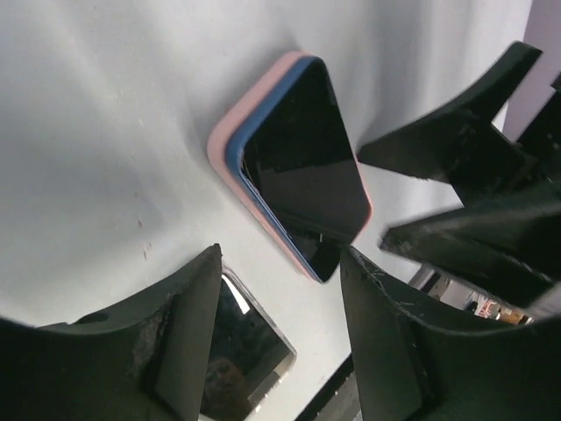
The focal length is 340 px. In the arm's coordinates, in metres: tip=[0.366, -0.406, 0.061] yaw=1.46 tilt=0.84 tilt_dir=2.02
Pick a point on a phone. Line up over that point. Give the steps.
Phone: at (302, 167)
Going straight down, the gripper lands at: (219, 218)
Offset right in the picture ≈ 0.042 m
Offset up in the picture ≈ 0.023 m
Picture right, in the arm's axes = (cos(yaw), sin(yaw)) = (cos(1.46), sin(1.46)) = (0.111, 0.994)
Picture up, in the arm's axes = (-sin(yaw), cos(yaw)) = (-0.994, 0.111)
Move = offset right × picture right + offset up × picture up = 0.042 × (0.111, 0.994) + 0.023 × (-0.994, 0.111) = (-0.018, 0.044) m
Target = tip + move = (0.366, -0.406) + (-0.018, 0.044) = (0.348, -0.362) m
Length of the move = √((-0.018)² + 0.044²) = 0.048 m
Already lined up (within 0.02 m)? 0.048 ≥ 0.02, so no
